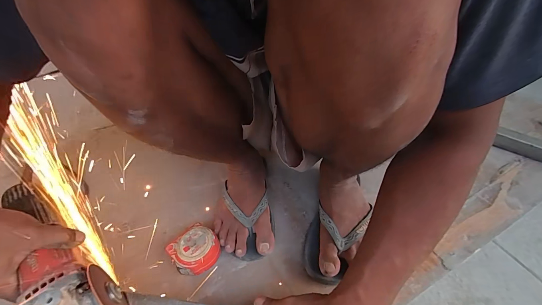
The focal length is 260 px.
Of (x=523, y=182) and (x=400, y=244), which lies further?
(x=523, y=182)

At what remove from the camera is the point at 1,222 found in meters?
0.292

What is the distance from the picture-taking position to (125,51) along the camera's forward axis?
182 mm

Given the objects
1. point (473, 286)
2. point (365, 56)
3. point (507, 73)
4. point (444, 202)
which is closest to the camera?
point (365, 56)

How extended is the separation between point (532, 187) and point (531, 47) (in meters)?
0.484

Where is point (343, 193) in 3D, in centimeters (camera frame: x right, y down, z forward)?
(12.5, 7.0, 44.3)

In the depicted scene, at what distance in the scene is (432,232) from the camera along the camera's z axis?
10.30 inches

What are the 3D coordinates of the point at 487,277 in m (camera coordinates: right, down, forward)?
(0.351, 0.202, 0.418)

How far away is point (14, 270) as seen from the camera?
0.303 m

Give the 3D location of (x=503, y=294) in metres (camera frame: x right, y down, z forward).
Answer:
(0.363, 0.221, 0.402)

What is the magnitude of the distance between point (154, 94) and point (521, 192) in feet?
2.212

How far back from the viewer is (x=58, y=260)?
1.022 ft

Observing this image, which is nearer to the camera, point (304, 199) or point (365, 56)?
point (365, 56)

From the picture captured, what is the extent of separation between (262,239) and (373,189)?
25.3 centimetres

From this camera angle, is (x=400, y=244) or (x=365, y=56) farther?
(x=400, y=244)

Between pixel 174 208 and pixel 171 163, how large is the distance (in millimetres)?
134

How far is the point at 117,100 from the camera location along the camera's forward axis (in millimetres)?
203

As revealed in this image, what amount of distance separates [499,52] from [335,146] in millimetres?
145

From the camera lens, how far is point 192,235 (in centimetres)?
44.2

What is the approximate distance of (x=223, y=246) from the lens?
44.4 cm

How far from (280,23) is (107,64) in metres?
0.123

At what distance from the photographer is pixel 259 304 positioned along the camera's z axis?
35.9 centimetres

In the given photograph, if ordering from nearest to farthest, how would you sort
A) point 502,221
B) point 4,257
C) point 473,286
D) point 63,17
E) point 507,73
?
1. point 63,17
2. point 507,73
3. point 4,257
4. point 473,286
5. point 502,221
